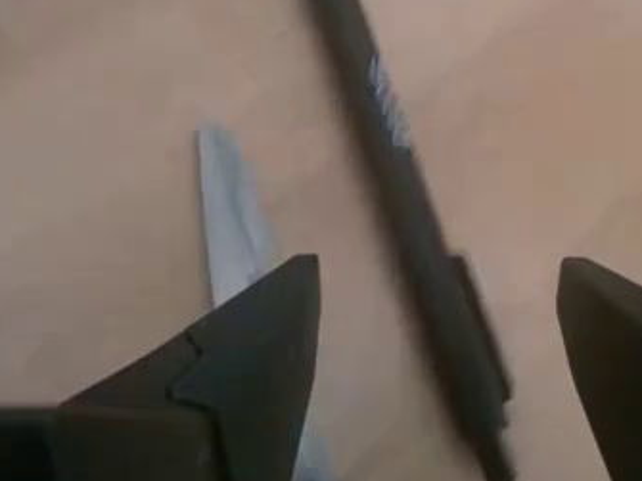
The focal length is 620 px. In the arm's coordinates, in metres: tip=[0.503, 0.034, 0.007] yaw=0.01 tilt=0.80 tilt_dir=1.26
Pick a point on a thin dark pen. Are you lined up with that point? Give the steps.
Thin dark pen: at (389, 169)
Spot straight below the gripper: (413, 312)
Offset right in the picture ≈ -0.006 m
Offset up in the picture ≈ 0.028 m
Picture right, in the arm's axes = (cos(yaw), sin(yaw)) = (cos(0.01), sin(0.01)) = (1.000, 0.010)
Picture up, in the arm's axes = (-sin(yaw), cos(yaw)) = (-0.010, 1.000)
Move = offset right × picture right + offset up × picture up = -0.006 × (1.000, 0.010) + 0.028 × (-0.010, 1.000) = (-0.006, 0.028) m
Target = tip + move = (0.503, 0.034) + (-0.006, 0.028) = (0.497, 0.062) m
Distance to move = √((-0.006)² + 0.028²) = 0.029 m
Lined up (within 0.02 m)? 0.029 ≥ 0.02, so no
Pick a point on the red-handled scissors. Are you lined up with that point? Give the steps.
Red-handled scissors: at (227, 219)
Spot straight below the gripper: (413, 312)
Offset right in the picture ≈ -0.037 m
Offset up in the picture ≈ 0.014 m
Picture right, in the arm's axes = (cos(yaw), sin(yaw)) = (cos(0.01), sin(0.01)) = (1.000, 0.010)
Picture up, in the arm's axes = (-sin(yaw), cos(yaw)) = (-0.010, 1.000)
Move = offset right × picture right + offset up × picture up = -0.037 × (1.000, 0.010) + 0.014 × (-0.010, 1.000) = (-0.037, 0.014) m
Target = tip + move = (0.503, 0.034) + (-0.037, 0.014) = (0.466, 0.048) m
Distance to move = √((-0.037)² + 0.014²) = 0.040 m
Lined up (within 0.02 m)? 0.040 ≥ 0.02, so no
